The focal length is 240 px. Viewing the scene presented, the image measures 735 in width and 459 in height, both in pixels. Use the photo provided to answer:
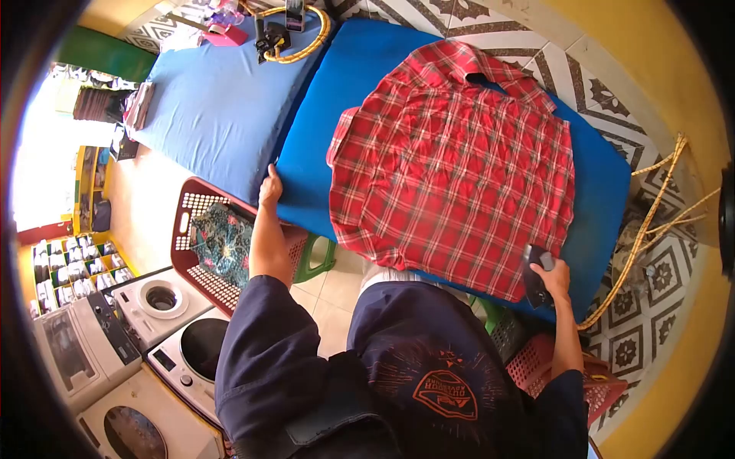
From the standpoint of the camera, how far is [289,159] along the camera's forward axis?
612 mm

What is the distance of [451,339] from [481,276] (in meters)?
0.34

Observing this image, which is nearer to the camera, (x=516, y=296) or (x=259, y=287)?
(x=259, y=287)

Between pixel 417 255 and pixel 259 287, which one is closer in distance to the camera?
pixel 259 287

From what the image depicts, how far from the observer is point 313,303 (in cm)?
147.4

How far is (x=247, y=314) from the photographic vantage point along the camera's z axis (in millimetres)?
235

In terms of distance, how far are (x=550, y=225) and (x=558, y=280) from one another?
0.625 ft

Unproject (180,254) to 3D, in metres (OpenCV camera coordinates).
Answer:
(-0.834, 0.137, 0.731)

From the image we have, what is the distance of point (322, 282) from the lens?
57.24 inches

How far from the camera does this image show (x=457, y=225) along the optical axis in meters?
0.60

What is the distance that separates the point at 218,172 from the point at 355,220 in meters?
0.50

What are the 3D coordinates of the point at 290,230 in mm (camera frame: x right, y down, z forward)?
(-286, 29, 746)

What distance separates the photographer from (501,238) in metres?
0.58

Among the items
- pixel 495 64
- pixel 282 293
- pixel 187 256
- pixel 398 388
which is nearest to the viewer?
pixel 398 388

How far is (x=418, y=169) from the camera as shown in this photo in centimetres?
58.1

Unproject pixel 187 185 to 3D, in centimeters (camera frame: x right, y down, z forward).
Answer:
(-74.6, -14.2, 70.0)

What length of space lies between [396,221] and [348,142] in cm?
23.8

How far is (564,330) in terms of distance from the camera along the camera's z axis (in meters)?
0.34

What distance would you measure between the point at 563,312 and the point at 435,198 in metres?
0.43

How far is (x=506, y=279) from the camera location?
1.965ft

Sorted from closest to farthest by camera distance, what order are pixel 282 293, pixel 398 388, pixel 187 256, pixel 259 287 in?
1. pixel 398 388
2. pixel 259 287
3. pixel 282 293
4. pixel 187 256

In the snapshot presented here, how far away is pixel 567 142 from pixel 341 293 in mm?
1548

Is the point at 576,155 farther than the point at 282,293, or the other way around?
the point at 576,155
